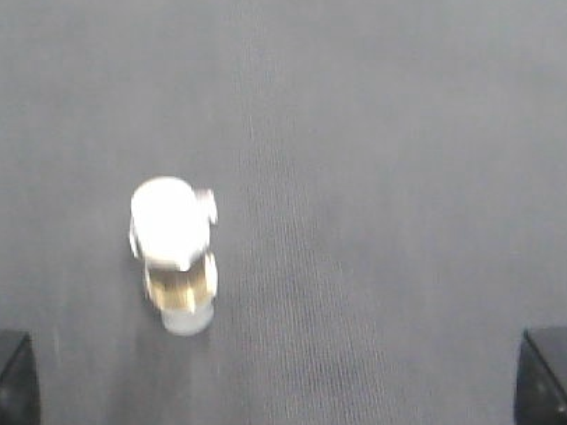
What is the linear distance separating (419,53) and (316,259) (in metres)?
0.230

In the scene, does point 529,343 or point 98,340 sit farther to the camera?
point 98,340

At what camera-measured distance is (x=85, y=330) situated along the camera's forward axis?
1.342 feet

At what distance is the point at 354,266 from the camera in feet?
1.457

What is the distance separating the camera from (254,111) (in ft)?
1.733

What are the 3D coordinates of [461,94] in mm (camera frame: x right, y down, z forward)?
(142, -94, 548)

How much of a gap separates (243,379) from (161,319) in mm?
62

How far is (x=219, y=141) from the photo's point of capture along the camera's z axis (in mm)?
507

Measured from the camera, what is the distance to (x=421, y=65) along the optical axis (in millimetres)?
568

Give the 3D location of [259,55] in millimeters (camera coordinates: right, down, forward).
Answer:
(-20, -132, 571)

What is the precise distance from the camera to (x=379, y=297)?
0.432 metres

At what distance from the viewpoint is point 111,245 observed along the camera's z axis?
446mm

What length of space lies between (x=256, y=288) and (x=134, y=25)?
28.4 centimetres

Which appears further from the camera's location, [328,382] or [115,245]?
[115,245]

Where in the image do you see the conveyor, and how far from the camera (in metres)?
[426,150], 0.509 metres

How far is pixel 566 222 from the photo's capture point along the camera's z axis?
0.472 meters

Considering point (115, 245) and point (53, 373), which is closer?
point (53, 373)

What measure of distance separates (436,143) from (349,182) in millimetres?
78
